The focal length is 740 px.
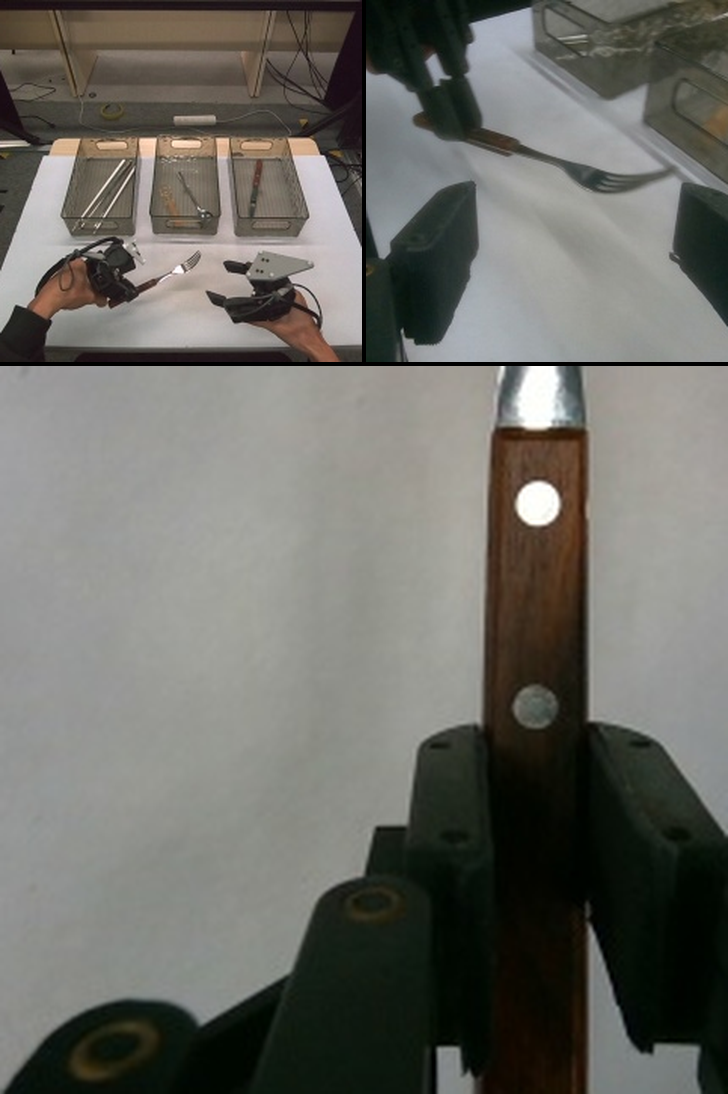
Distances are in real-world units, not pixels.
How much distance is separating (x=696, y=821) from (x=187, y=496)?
11.2 centimetres

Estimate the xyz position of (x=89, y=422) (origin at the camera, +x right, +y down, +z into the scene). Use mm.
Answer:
(-50, -57, 145)

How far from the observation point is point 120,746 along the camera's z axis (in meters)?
0.14

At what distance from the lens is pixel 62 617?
144mm

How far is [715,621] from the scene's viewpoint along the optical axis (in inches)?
5.53

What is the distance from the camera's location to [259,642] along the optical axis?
0.14 m

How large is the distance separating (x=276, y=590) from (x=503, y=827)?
74 millimetres

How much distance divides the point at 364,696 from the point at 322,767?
16mm

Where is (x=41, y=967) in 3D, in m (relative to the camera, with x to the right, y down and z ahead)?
(-0.058, 0.043, 0.143)

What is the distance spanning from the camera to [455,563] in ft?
0.47

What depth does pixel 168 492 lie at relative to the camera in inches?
5.67

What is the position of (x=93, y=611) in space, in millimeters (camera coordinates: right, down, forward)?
(-49, -22, 144)

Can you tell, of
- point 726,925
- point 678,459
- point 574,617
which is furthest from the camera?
point 678,459

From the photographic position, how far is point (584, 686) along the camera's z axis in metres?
0.09

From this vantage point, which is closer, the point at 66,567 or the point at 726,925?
the point at 726,925

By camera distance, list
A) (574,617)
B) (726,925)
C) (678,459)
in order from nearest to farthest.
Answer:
1. (726,925)
2. (574,617)
3. (678,459)

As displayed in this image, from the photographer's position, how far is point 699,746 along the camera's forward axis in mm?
140

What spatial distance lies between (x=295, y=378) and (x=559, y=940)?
0.376 ft

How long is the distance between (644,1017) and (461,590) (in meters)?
0.09

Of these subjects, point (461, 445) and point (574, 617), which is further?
point (461, 445)

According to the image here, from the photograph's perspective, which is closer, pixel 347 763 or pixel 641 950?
pixel 641 950

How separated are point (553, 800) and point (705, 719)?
7.1 centimetres

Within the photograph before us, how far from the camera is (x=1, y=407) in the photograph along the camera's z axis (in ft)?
0.48
